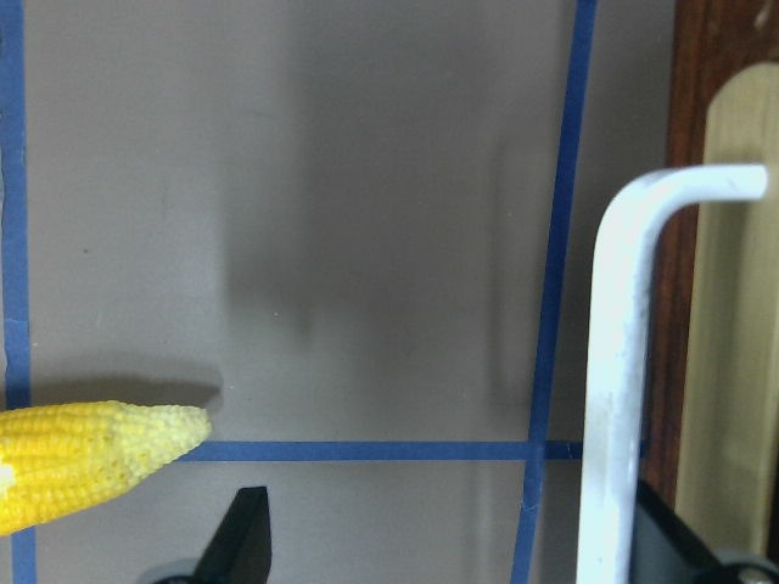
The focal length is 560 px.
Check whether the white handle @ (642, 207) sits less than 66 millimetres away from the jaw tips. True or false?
False
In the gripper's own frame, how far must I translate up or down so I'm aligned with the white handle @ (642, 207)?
Up 82 millimetres
